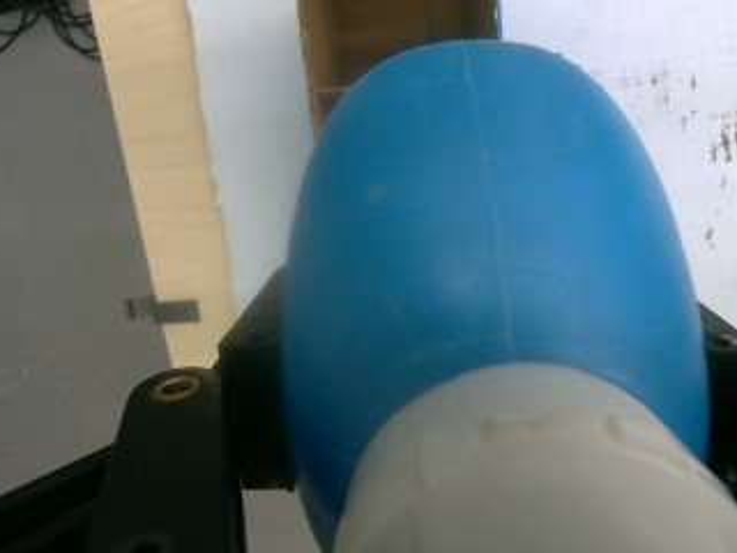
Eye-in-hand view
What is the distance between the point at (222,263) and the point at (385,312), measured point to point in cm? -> 43.4 cm
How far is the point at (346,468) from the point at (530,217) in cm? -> 4.1 cm
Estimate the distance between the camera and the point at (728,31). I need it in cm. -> 36.9 cm
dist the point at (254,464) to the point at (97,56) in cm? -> 126.8 cm
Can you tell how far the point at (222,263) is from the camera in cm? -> 47.7 cm
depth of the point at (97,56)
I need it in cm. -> 111.0 cm
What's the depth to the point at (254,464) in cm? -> 8.2 cm
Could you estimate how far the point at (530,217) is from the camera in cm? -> 6.5 cm
